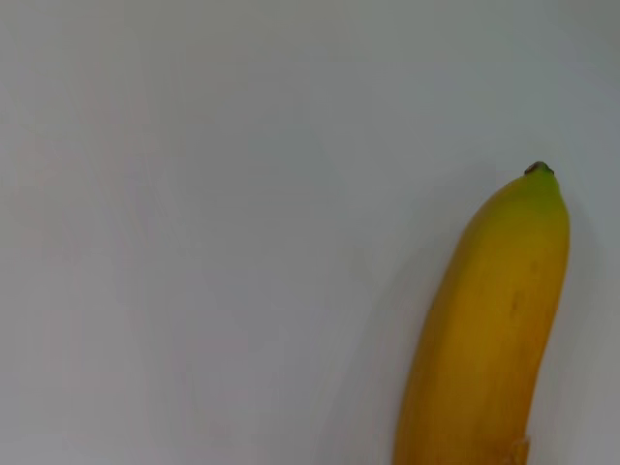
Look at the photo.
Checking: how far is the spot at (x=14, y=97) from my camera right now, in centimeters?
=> 26.3 cm
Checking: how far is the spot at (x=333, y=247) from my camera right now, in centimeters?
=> 26.2 cm
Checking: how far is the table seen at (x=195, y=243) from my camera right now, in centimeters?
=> 25.8 cm
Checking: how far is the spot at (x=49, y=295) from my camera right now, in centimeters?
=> 24.8 cm
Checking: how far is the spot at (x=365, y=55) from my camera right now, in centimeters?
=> 28.4 cm
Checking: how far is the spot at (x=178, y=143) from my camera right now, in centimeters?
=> 26.7 cm
